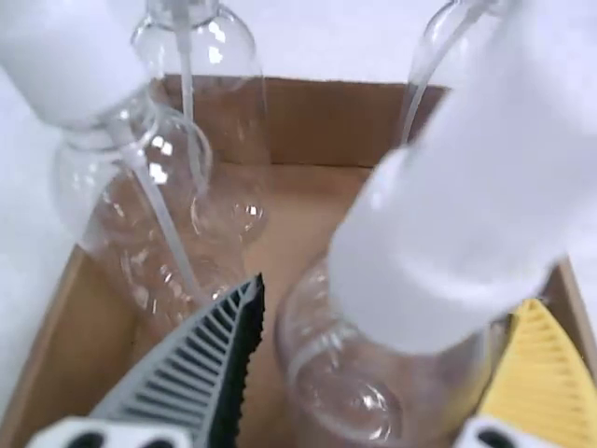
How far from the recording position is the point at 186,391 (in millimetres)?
83

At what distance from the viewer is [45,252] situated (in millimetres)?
197

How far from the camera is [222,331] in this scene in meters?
0.096

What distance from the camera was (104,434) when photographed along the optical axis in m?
0.068

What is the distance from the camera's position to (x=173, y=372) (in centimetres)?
8.5

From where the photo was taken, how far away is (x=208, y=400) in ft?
0.270

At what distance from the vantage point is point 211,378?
0.284 feet

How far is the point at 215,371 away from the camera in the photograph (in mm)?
89

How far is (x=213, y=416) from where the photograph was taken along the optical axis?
8.0 centimetres
